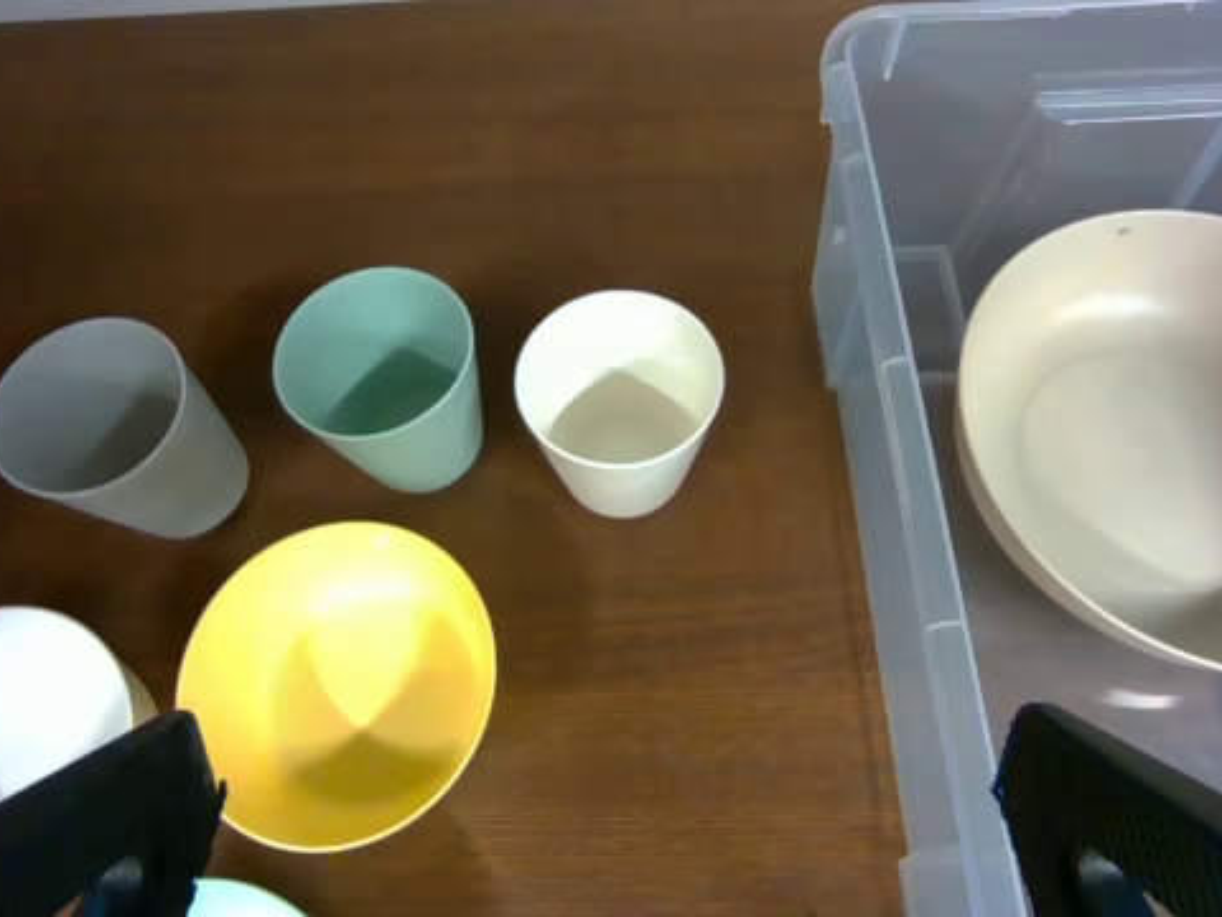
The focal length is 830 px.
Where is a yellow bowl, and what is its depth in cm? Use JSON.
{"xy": [339, 658], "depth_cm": 35.0}
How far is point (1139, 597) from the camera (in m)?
0.335
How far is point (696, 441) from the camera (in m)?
0.306
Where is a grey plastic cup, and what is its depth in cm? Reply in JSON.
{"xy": [113, 444], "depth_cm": 35.9}
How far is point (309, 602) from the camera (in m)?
0.347
